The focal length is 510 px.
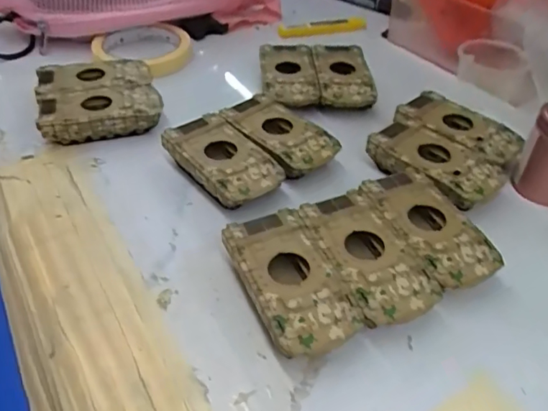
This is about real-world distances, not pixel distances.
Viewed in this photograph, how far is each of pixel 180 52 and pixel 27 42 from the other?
6.89 inches

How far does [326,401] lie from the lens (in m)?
0.26

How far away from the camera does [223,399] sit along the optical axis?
26.5 cm

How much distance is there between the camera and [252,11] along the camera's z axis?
0.62 metres

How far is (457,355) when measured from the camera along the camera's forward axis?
11.20 inches

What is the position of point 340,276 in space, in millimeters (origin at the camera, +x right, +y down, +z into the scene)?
(38, 41, 295)

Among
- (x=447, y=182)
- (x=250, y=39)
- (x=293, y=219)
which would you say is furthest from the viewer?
(x=250, y=39)

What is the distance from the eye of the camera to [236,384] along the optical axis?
0.886 feet

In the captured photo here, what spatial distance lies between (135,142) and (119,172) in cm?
3.8

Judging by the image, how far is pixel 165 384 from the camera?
0.863ft

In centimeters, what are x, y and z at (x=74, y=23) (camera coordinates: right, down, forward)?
(-20.4, -18.7, 52.7)

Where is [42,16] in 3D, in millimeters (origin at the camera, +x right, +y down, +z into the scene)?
(-240, -196, 534)

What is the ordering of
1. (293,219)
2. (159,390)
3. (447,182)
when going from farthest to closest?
(447,182)
(293,219)
(159,390)

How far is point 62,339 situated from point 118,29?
1.235 feet

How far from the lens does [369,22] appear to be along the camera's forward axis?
0.58m

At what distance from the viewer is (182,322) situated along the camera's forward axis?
0.30m

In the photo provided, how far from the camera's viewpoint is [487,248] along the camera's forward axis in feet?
1.03

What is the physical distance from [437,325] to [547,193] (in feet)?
0.50

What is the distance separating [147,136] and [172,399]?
23.8 centimetres

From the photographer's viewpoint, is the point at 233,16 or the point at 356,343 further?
the point at 233,16

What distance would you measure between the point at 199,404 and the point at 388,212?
6.52 inches

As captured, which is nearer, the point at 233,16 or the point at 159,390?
the point at 159,390

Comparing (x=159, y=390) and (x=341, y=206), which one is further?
(x=341, y=206)
